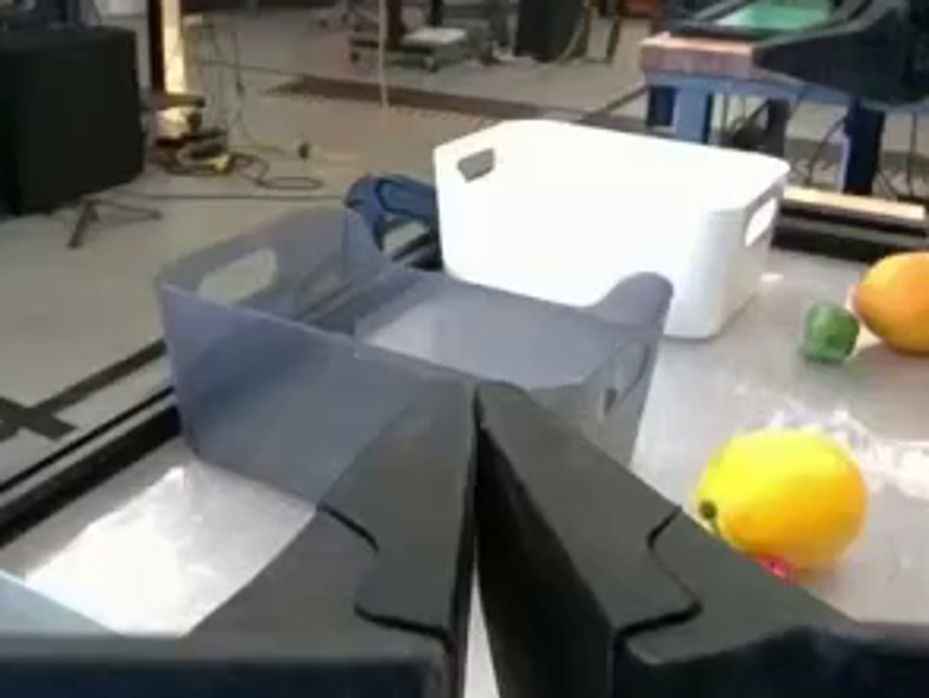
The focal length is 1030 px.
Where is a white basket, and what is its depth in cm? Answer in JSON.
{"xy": [579, 210], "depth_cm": 60.0}
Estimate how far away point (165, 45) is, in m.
4.21
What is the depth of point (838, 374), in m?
0.54
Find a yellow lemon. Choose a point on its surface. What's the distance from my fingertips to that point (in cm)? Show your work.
Where the fingertips would meet: pixel (481, 434), depth ≈ 11.0 cm
Yellow lemon: pixel (782, 481), depth ≈ 36.5 cm
Forward = object depth − fingertip depth = 36.5 − 11.0 = 25.5 cm
Right of the fingertips ≈ 13.1 cm
Down from the fingertips ≈ 6.2 cm
Distance = √(forward² + right² + down²) = √(25.5² + 13.1² + 6.2²) = 29.3 cm
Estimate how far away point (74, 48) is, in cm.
345.7
